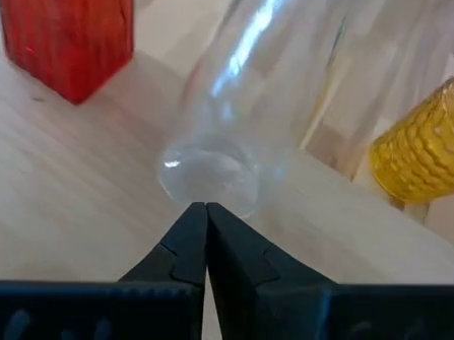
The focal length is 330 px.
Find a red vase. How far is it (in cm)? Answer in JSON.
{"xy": [67, 11], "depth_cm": 13.8}
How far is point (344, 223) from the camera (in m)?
0.181
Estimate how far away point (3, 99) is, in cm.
17.0
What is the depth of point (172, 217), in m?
0.161
